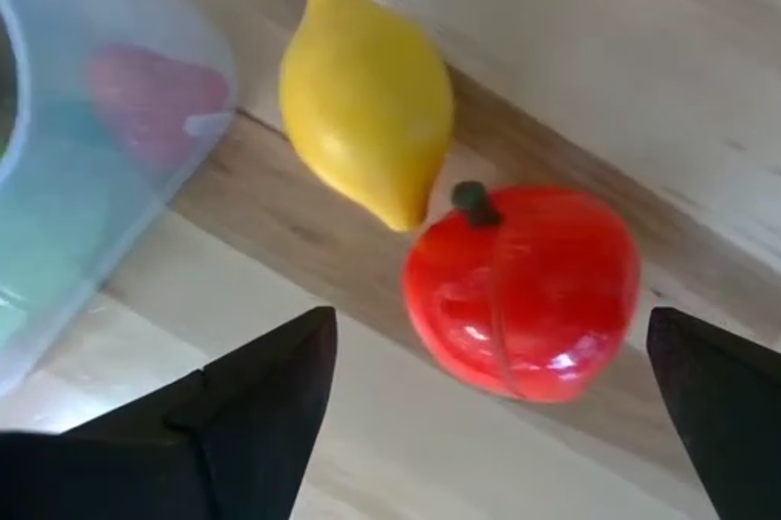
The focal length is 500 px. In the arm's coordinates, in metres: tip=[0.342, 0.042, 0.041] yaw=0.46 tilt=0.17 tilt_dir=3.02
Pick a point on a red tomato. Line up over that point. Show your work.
Red tomato: pixel (520, 291)
Spot straight below the gripper: (506, 326)
Gap right in the image ≈ 0.003 m
Gap up in the image ≈ 0.008 m
Image right, in the arm's axes = (cos(yaw), sin(yaw)) = (cos(0.46), sin(0.46)) = (0.896, 0.444)
Image up, in the arm's axes = (-sin(yaw), cos(yaw)) = (-0.444, 0.896)
Move = gap right * image right + gap up * image up = 0.003 * (0.896, 0.444) + 0.008 * (-0.444, 0.896) = (-0.001, 0.009) m
New position = tip + move = (0.342, 0.042) + (-0.001, 0.009) = (0.341, 0.051) m
Distance to move = sqrt((-0.001)^2 + 0.009^2) = 0.009 m
Lined up before the move (within 0.02 m)? 0.009 < 0.02, so yes
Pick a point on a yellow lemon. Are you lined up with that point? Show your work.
Yellow lemon: pixel (368, 102)
Spot straight below the gripper: (506, 326)
Gap right in the image ≈ -0.032 m
Gap up in the image ≈ 0.050 m
Image right, in the arm's axes = (cos(yaw), sin(yaw)) = (cos(0.46), sin(0.46)) = (0.896, 0.444)
Image up, in the arm's axes = (-sin(yaw), cos(yaw)) = (-0.444, 0.896)
Move = gap right * image right + gap up * image up = -0.032 * (0.896, 0.444) + 0.050 * (-0.444, 0.896) = (-0.051, 0.031) m
New position = tip + move = (0.342, 0.042) + (-0.051, 0.031) = (0.291, 0.073) m
Distance to move = sqrt((-0.051)^2 + 0.031^2) = 0.060 m
Lined up (within 0.02 m)? 0.060 >= 0.02, so no
